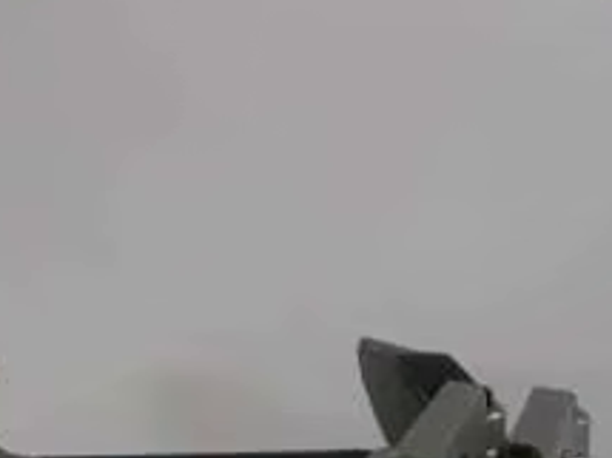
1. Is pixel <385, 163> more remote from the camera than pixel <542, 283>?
Yes.
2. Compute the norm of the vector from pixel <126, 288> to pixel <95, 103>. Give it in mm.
~135 mm.
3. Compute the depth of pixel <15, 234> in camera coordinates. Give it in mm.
~348 mm.
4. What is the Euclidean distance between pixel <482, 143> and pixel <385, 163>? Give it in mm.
~47 mm.
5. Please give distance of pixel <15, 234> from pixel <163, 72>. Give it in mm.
~142 mm.
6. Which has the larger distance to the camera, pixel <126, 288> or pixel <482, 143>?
Pixel <482, 143>.
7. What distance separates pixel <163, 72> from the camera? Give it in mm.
~459 mm.
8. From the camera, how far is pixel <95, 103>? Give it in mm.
~432 mm.
